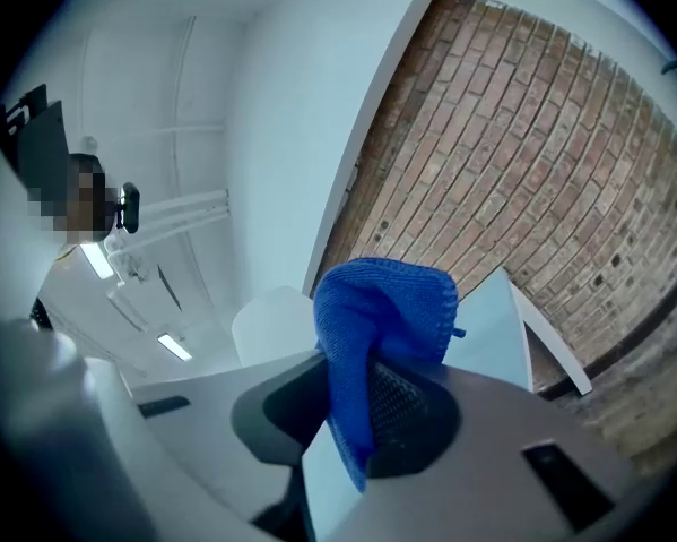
- camera range to the shade at (271,323) (m): 0.24
- depth margin pixel (419,206) over pixel (389,402) (m): 0.51
- true distance the shade at (271,323) to the cloth at (380,318) (m): 0.19
- camera range to pixel (235,308) (m): 3.36
- shallower of pixel (258,147) and the cloth at (380,318): cloth at (380,318)
- depth of pixel (236,292) (m): 2.84
- larger camera distance pixel (480,231) or pixel (253,209): pixel (253,209)
